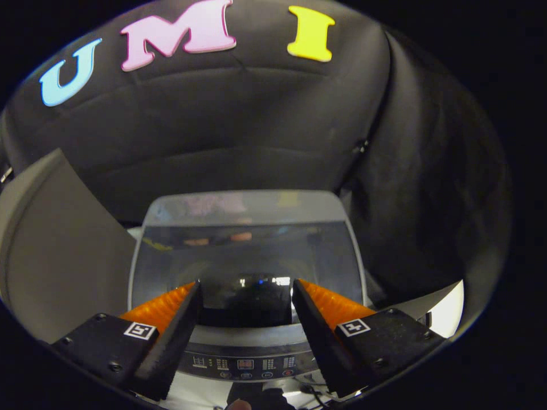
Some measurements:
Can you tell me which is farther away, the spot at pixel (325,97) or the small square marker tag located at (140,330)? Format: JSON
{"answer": "spot at pixel (325,97)"}
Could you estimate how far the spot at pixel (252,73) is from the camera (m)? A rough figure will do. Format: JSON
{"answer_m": 0.43}
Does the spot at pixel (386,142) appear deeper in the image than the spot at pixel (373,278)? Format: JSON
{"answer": false}
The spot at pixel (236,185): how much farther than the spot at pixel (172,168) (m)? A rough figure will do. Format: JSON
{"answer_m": 0.17}
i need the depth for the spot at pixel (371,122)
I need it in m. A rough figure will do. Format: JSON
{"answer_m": 0.66}
